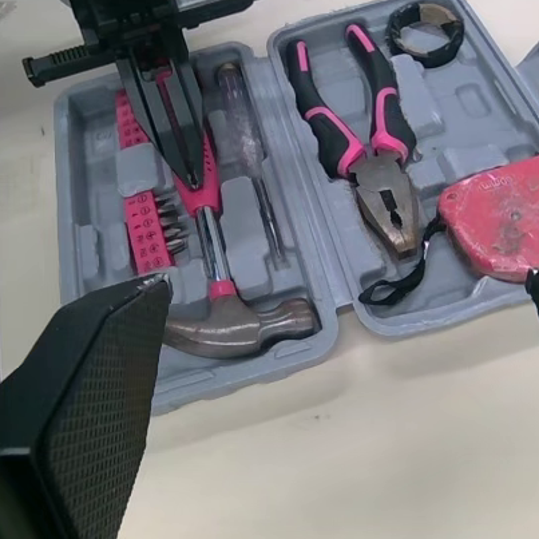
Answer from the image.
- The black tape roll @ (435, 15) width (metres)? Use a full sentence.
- The black tape roll @ (435, 15) is approximately 0.042m in width.
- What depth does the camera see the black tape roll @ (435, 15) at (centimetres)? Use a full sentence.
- The z-distance from the camera to the black tape roll @ (435, 15) is 31.1cm.
